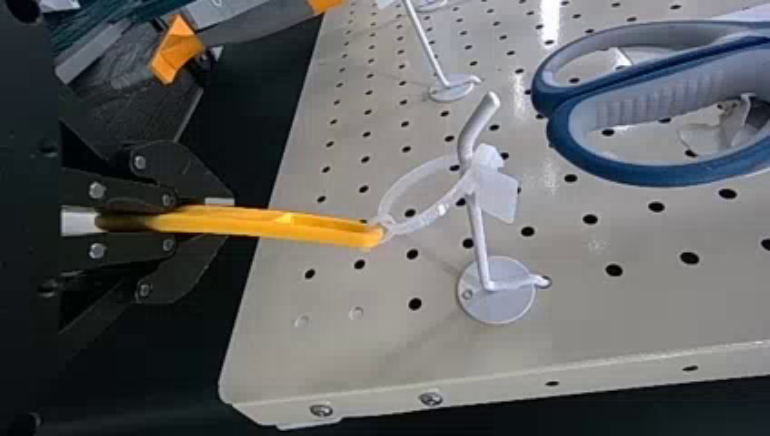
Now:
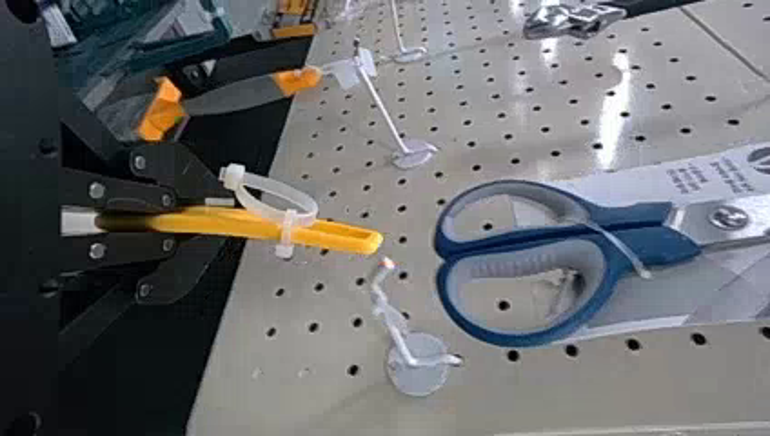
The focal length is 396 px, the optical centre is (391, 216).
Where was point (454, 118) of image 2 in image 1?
[496, 51]
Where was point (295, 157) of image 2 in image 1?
[318, 106]
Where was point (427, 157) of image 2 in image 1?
[470, 88]
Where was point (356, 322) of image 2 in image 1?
[411, 254]
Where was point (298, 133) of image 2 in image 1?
[321, 85]
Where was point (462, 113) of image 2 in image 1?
[503, 46]
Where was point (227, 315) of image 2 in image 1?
[257, 262]
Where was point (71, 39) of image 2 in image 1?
[76, 5]
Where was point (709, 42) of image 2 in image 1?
out of view
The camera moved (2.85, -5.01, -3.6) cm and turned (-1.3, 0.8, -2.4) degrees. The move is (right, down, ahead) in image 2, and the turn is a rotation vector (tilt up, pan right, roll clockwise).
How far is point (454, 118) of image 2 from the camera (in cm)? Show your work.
In image 1: (496, 51)
Lens distortion: small
Without the rotation = (496, 51) rotated by (1.3, -0.8, 2.4) degrees = (498, 45)
Parallax in y = 45 - 118 = -73 px
Pixels from centre = 45 - 216 = -171 px
Depth = (focal length * move down - pixels from centre * move ahead) / parallax = (396 * (-5.01) - (-171) * (-3.6)) / (-73) = (-1983.96 - 615.6) / (-73) = -2599.56 / (-73) = 35.6 cm
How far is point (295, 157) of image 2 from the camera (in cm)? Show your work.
In image 1: (318, 106)
Lens distortion: small
Without the rotation = (318, 106) rotated by (1.3, -0.8, 2.4) degrees = (317, 93)
Parallax in y = 93 - 157 = -64 px
Pixels from centre = 93 - 216 = -123 px
Depth = (focal length * move down - pixels from centre * move ahead) / parallax = (396 * (-5.01) - (-123) * (-3.6)) / (-64) = (-1983.96 - 442.8) / (-64) = -2426.76 / (-64) = 37.9 cm
